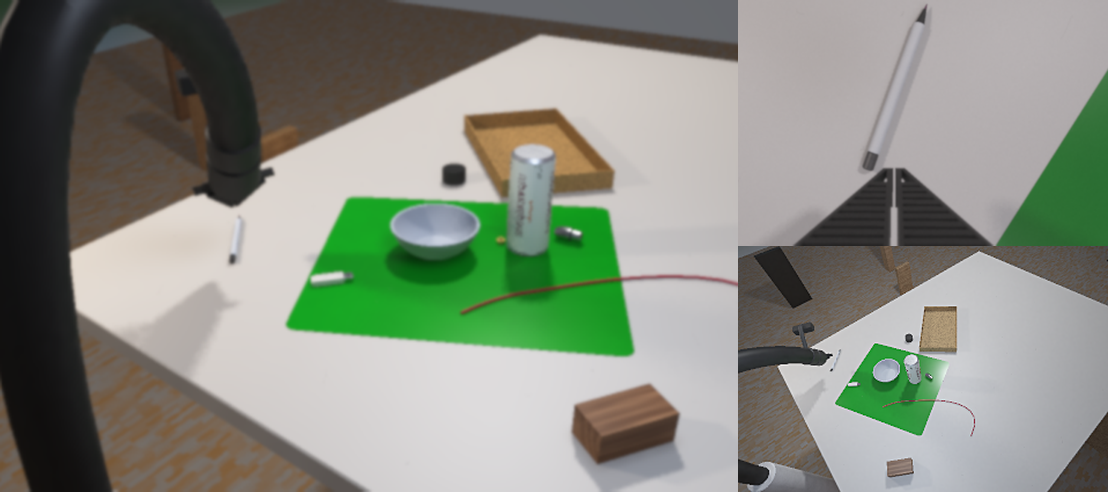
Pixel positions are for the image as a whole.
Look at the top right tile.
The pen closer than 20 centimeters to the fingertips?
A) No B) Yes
B
